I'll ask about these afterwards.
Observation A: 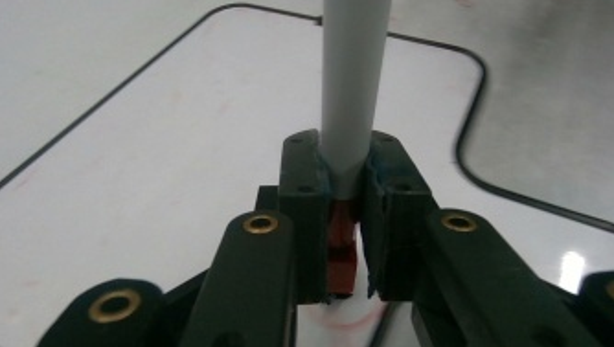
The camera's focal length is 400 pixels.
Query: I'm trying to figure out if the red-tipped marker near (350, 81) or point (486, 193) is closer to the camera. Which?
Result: the red-tipped marker near (350, 81)
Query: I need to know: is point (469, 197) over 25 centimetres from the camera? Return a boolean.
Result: false
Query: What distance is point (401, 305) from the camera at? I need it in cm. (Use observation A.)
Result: about 12.0 centimetres
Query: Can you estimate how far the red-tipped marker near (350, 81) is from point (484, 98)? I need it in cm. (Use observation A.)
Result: about 12.2 centimetres
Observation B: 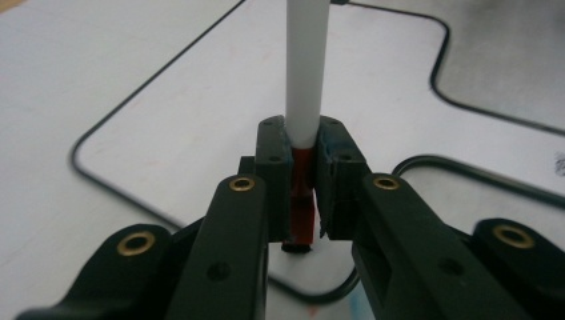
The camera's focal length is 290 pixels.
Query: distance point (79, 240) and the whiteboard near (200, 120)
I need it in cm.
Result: about 8.1 centimetres
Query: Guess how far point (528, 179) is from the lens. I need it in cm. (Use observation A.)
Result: about 14.8 centimetres
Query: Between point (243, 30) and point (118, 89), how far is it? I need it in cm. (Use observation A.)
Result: about 7.5 centimetres
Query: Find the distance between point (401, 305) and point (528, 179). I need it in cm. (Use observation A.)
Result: about 7.3 centimetres
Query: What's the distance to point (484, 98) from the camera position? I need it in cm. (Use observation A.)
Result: about 18.0 centimetres
